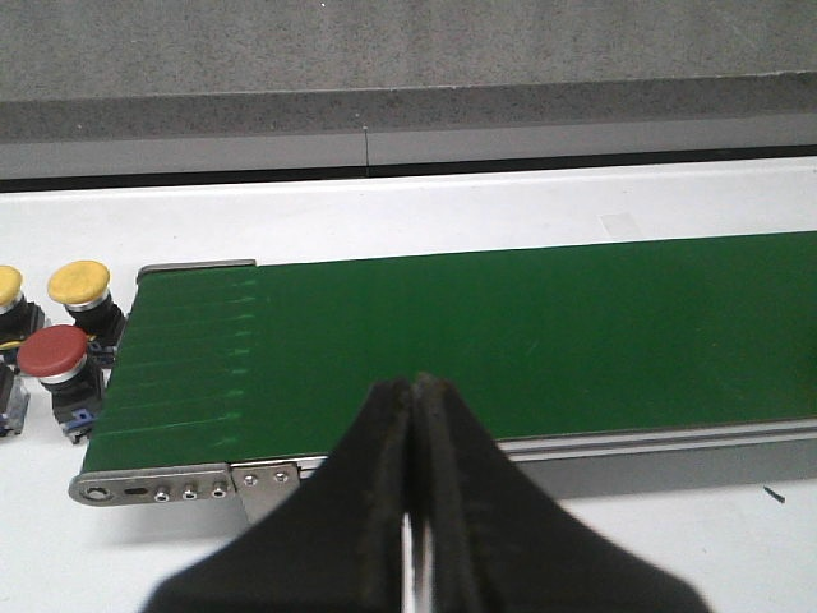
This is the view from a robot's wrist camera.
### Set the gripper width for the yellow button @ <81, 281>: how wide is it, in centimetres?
The span of the yellow button @ <81, 281> from edge to edge is 3.7 centimetres.

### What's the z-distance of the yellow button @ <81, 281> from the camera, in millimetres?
The camera is separated from the yellow button @ <81, 281> by 410 millimetres.

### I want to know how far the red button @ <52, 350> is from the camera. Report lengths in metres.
Looking through the camera, the red button @ <52, 350> is about 0.368 metres away.

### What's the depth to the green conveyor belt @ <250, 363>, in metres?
The green conveyor belt @ <250, 363> sits 0.369 metres from the camera.

